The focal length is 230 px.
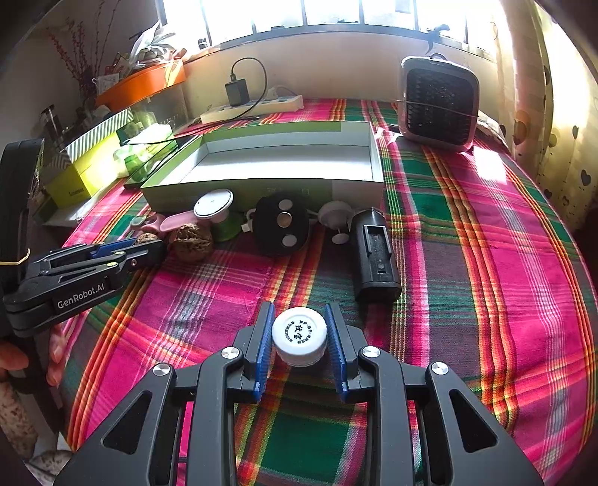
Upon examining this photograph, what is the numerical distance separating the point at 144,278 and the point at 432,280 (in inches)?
8.76

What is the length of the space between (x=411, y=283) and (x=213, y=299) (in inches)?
5.14

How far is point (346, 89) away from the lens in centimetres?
46.8

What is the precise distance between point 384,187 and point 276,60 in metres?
0.506

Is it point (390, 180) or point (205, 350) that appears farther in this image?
point (390, 180)

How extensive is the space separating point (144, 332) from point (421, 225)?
0.225m

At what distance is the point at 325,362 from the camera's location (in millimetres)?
110

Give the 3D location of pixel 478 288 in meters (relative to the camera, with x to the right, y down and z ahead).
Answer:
(0.125, 0.026, 0.121)

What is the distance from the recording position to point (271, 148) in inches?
11.25

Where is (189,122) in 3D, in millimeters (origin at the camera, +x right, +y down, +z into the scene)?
(-326, -388, 559)

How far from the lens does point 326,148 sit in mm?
267

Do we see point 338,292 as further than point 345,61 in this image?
No

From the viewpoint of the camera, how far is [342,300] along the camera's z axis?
5.27 inches

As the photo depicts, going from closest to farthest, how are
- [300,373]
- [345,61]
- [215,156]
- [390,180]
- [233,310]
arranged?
[300,373]
[233,310]
[390,180]
[215,156]
[345,61]

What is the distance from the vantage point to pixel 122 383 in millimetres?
103

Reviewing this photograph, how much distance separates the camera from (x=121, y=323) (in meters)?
0.136

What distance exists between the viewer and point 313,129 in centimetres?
26.3

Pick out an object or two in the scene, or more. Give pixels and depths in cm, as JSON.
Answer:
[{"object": "small white-capped bottle", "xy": [299, 335], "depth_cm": 10.4}, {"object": "black cylinder", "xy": [374, 258], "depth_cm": 12.7}, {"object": "black disc", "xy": [282, 224], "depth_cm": 15.2}]
